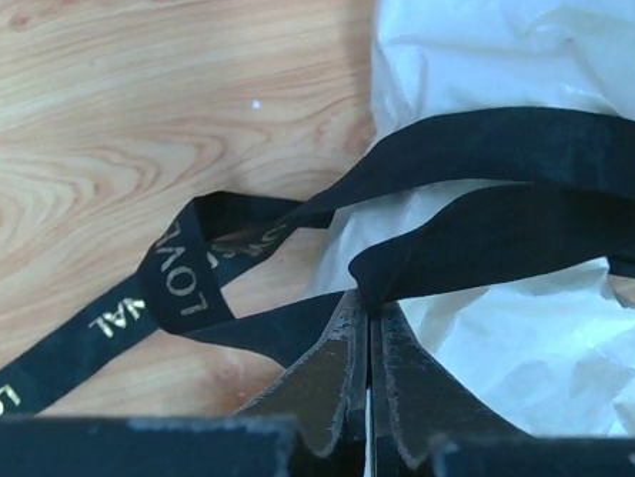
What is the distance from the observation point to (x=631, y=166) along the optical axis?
19.1cm

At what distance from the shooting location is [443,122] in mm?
189

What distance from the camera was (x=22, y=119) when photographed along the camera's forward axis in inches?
10.42

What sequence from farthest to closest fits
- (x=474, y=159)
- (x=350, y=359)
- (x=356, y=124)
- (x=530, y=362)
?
(x=356, y=124) → (x=530, y=362) → (x=474, y=159) → (x=350, y=359)

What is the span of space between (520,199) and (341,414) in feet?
0.437

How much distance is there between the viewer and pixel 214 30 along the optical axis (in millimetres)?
250

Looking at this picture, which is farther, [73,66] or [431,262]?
[73,66]

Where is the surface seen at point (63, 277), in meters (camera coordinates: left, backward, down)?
(0.105, -0.269, 0.016)

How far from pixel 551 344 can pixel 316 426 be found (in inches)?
6.38

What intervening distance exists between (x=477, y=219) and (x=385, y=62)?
60 millimetres

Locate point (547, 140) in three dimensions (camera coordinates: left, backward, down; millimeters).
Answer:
(-71, -185, -30)

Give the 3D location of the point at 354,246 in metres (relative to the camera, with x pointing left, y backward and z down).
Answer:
(-0.013, -0.208, 0.003)

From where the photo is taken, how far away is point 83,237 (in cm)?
26.6

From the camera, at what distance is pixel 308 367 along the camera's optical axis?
98mm

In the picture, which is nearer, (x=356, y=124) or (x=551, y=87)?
(x=551, y=87)

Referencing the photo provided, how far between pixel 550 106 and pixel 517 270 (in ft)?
0.173

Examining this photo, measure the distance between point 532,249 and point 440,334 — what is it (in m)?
0.041

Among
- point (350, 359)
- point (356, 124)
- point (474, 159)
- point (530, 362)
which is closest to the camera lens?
point (350, 359)

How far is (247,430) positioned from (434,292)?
16.3cm

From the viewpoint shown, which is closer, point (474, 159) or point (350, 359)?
point (350, 359)

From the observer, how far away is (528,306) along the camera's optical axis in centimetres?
20.1

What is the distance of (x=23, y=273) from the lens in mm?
271

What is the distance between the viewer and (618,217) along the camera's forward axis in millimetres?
198
